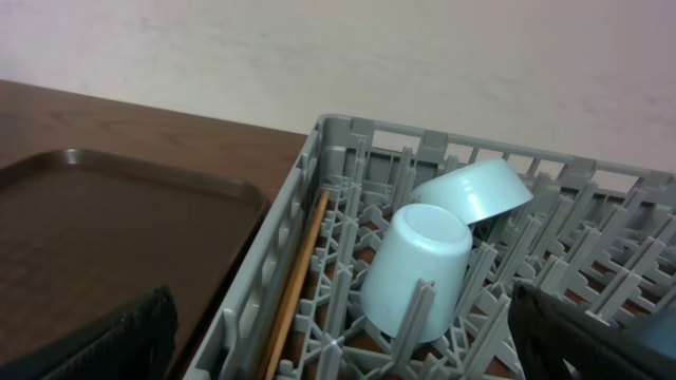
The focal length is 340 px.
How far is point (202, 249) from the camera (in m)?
0.337
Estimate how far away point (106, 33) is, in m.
0.584
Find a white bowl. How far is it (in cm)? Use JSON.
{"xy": [480, 190], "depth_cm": 30.0}
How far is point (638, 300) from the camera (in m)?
0.340
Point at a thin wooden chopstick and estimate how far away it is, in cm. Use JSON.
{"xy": [292, 293], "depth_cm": 28.0}
